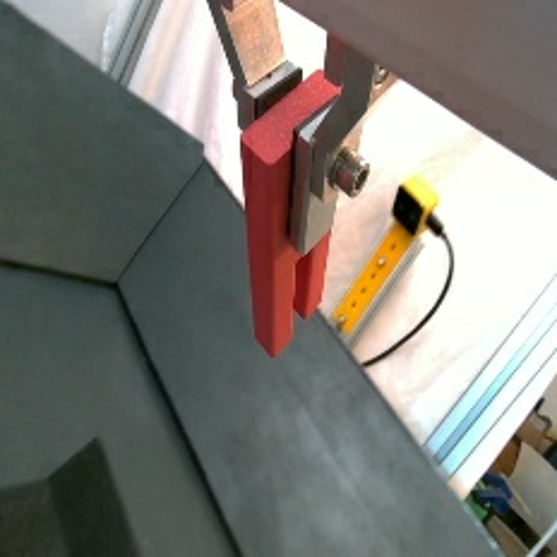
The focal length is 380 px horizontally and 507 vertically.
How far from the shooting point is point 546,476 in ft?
6.18

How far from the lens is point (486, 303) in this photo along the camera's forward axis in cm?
48.3

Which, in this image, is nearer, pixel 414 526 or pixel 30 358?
pixel 30 358

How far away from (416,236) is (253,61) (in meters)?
0.41

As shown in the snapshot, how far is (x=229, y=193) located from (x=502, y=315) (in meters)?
0.40

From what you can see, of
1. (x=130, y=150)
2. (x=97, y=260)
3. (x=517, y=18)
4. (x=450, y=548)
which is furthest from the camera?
(x=130, y=150)

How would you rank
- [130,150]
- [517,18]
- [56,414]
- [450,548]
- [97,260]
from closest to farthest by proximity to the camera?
[517,18]
[56,414]
[450,548]
[97,260]
[130,150]

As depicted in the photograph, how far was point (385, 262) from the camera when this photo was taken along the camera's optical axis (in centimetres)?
51.1

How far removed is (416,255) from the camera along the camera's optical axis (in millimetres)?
531

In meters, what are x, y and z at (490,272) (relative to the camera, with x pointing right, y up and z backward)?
(0.269, 0.006, -0.484)

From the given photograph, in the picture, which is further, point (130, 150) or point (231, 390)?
point (130, 150)

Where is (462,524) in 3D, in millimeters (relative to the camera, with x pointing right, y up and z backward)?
(181, -183, -373)

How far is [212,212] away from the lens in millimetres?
566

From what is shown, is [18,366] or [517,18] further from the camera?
[18,366]

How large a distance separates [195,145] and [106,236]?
0.21m

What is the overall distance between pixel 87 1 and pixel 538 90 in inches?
41.55

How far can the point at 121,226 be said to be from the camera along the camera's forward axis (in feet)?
1.64

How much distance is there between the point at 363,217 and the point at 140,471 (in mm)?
400

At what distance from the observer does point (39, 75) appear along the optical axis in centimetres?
41.4

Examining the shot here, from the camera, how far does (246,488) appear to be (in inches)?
14.76

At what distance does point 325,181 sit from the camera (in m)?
0.12

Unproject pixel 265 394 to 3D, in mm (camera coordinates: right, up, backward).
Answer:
(-15, -99, -426)

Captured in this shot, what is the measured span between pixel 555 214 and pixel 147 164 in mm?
533
